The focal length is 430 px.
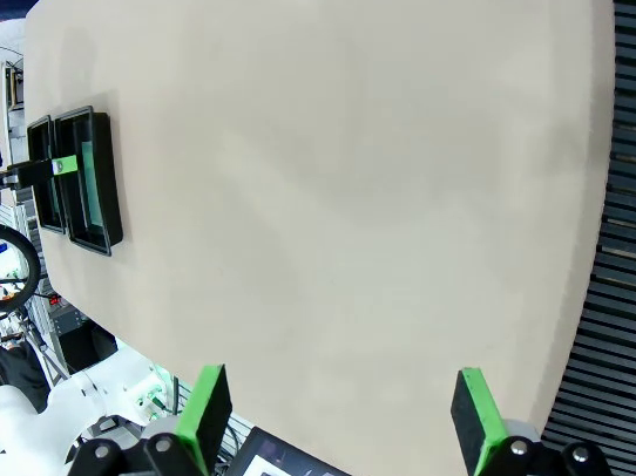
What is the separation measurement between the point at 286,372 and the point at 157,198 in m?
0.229

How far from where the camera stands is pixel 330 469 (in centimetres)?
58.0

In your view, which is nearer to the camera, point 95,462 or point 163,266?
point 95,462

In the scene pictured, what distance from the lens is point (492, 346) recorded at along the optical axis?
0.250 metres

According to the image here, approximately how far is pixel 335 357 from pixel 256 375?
0.114 metres

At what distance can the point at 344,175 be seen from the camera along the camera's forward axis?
286 millimetres

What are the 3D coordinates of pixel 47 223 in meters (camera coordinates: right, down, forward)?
(-0.482, -0.031, 0.640)

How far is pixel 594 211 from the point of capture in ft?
0.638

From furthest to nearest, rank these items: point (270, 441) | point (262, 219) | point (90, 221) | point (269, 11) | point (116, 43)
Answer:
point (270, 441) → point (90, 221) → point (116, 43) → point (262, 219) → point (269, 11)

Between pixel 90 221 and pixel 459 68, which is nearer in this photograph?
pixel 459 68

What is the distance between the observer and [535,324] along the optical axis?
0.230m

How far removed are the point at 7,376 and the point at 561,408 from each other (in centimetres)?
209.5

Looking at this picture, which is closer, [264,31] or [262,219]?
[264,31]

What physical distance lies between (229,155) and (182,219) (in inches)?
4.10

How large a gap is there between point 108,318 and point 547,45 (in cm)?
67.2

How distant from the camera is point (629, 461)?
0.607 feet

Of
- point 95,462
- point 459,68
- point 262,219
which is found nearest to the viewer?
point 95,462

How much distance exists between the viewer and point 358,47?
25.5 centimetres

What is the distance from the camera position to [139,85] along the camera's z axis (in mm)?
409

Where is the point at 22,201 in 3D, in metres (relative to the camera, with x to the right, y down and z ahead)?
(-1.227, -0.168, 1.437)

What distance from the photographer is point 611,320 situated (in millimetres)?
182

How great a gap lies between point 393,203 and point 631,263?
0.152m

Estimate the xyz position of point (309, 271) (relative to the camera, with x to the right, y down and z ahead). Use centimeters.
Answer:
(-0.7, 2.6, 32.8)
